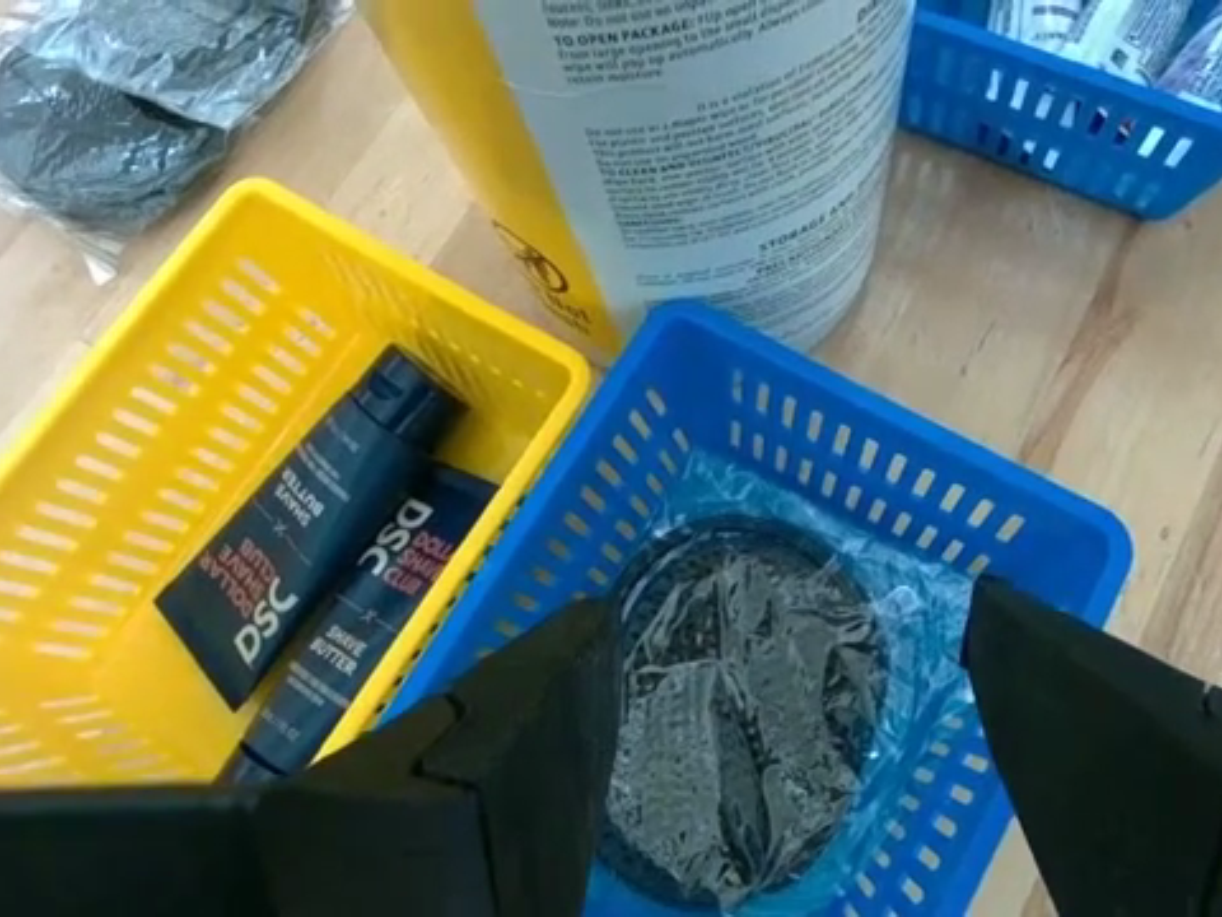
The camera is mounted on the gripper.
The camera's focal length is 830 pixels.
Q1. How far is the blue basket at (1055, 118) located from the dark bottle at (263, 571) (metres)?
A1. ~0.243 m

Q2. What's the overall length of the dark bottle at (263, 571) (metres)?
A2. ~0.101 m

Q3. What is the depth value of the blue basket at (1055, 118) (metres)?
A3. ~0.216 m

